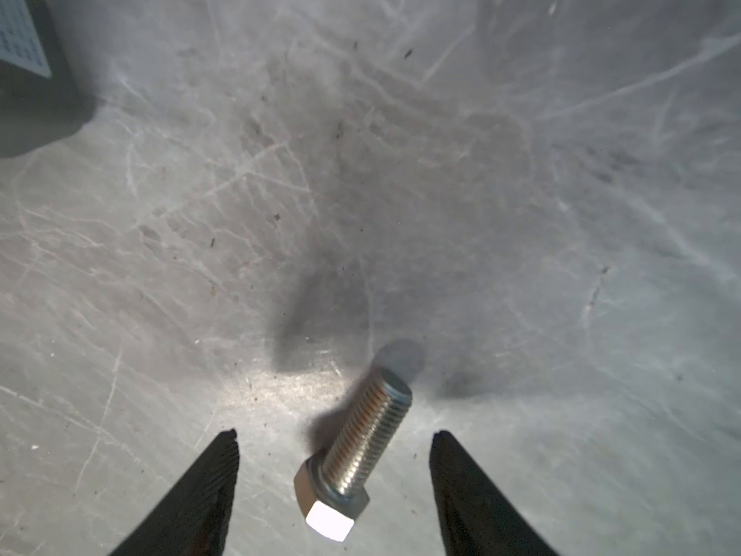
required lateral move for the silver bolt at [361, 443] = right
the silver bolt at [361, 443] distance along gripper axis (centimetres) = 0.6
